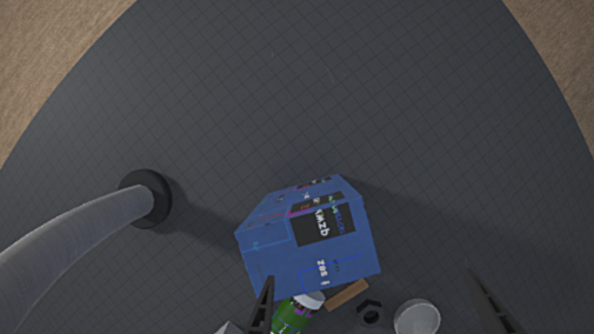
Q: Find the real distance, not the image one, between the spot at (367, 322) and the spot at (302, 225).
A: 29.9 cm.
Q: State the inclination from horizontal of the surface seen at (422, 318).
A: 0 degrees.
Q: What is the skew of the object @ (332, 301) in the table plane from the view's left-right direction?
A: 36 degrees.
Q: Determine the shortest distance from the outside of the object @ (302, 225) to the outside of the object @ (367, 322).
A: 13.3 cm.
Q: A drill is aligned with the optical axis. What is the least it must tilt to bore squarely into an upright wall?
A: 86 degrees.
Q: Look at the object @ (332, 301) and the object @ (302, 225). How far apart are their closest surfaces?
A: 9.5 cm.
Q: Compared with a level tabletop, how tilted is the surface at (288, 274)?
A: 0 degrees.
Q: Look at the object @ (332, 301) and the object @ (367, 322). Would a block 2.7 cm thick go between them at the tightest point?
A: No.
